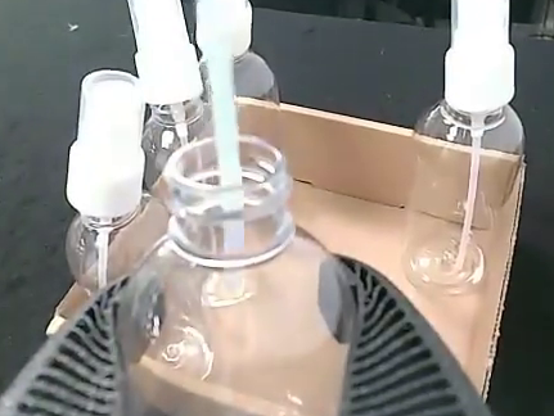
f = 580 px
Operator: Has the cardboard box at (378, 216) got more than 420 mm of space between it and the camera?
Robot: nope
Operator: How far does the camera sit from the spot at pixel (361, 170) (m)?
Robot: 0.324 m
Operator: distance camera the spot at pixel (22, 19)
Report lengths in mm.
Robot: 492 mm
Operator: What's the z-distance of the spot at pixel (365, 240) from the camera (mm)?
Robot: 320 mm
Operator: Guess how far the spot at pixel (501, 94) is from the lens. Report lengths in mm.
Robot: 206 mm
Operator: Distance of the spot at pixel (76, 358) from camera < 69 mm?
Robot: nope
